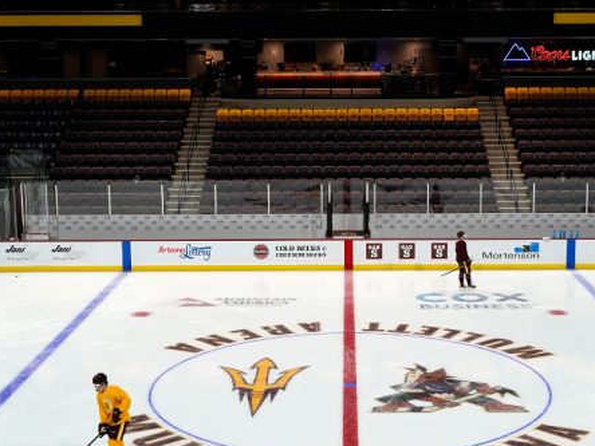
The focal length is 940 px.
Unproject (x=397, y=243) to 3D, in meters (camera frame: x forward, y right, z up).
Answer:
(22.56, 2.41, -0.49)

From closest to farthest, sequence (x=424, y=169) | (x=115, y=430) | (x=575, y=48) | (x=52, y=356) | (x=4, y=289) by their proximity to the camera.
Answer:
(x=115, y=430), (x=52, y=356), (x=4, y=289), (x=424, y=169), (x=575, y=48)

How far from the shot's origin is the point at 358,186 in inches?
939

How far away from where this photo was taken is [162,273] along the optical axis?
74.3 feet

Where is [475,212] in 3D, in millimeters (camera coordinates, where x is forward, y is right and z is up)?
(23691, 4529, 275)

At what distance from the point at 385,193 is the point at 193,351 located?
9.79 meters

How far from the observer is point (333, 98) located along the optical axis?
3426cm

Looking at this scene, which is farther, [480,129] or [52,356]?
[480,129]

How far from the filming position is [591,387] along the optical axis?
12984 mm

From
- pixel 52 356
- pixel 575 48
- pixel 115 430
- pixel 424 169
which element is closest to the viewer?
pixel 115 430

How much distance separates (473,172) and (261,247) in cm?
817

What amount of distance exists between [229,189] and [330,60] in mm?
17009

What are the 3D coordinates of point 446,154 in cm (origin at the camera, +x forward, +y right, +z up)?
(2872, 461, 211)

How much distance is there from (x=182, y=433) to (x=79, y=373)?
3.36m

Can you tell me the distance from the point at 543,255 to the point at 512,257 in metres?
0.76

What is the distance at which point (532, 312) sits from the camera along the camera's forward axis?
17.8 m

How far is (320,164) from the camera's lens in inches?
1126

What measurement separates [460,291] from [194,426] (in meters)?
9.71

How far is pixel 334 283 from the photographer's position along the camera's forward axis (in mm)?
21166

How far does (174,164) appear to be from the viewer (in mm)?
29658

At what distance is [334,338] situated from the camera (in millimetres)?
16052

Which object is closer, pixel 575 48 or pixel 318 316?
pixel 318 316
